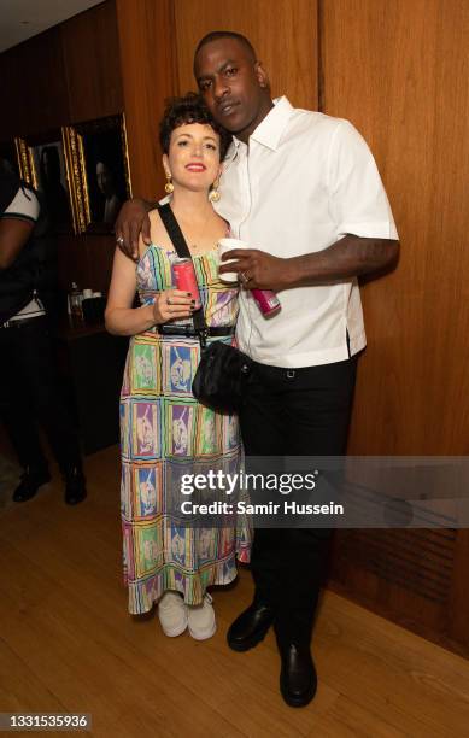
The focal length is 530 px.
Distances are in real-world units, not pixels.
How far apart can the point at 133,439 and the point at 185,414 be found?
0.62ft

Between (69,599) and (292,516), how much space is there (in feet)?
3.36

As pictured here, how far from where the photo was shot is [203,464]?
1747 mm

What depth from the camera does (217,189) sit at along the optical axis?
1.63 m

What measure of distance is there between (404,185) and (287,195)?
0.36m

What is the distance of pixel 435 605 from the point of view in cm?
183

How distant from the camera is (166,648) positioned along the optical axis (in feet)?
6.12

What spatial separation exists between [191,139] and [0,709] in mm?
1826

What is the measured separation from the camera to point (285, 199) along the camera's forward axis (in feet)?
4.65

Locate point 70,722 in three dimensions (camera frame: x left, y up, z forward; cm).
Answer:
(50, -107, 161)

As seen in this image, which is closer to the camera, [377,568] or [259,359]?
[259,359]

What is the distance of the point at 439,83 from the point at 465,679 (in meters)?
1.77

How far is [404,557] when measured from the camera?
6.12 feet

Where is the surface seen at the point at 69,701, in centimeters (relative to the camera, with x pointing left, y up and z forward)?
(52, -105, 167)

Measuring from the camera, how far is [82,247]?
12.0 ft

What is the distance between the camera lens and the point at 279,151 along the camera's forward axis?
143 cm

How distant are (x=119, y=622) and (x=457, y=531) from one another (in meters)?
1.25

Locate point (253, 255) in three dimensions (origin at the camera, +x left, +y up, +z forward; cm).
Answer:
(-5, 29, 137)

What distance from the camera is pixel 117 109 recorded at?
309 centimetres

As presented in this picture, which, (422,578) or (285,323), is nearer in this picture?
(285,323)
